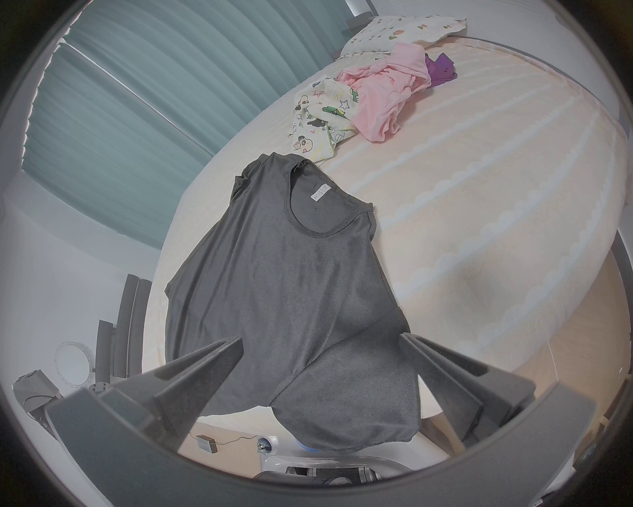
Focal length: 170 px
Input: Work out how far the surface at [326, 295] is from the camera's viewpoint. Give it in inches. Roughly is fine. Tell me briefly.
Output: The surface at [326, 295] is at a depth of 7 inches.
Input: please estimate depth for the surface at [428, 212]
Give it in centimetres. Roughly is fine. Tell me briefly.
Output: From where the picture was taken, the surface at [428, 212] is about 17 centimetres away.
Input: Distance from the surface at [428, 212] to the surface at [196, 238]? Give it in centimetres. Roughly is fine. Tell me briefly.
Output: The distance from the surface at [196, 238] to the surface at [428, 212] is 61 centimetres.
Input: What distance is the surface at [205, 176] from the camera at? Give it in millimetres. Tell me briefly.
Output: The surface at [205, 176] has a depth from the camera of 874 millimetres.
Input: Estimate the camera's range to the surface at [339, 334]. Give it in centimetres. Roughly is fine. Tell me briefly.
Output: The distance between the lens and the surface at [339, 334] is 16 centimetres.
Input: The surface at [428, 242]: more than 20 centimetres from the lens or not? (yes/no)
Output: no
